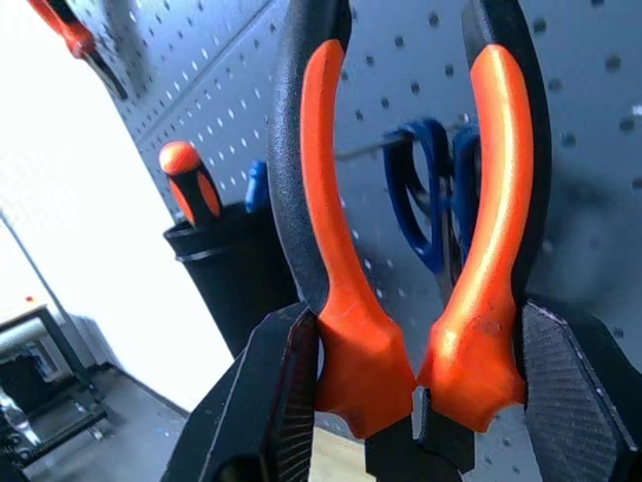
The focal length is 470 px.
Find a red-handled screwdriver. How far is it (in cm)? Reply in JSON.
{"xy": [192, 188], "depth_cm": 29.3}
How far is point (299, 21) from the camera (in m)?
0.089
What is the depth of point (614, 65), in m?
0.205
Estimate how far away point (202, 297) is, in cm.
33.2
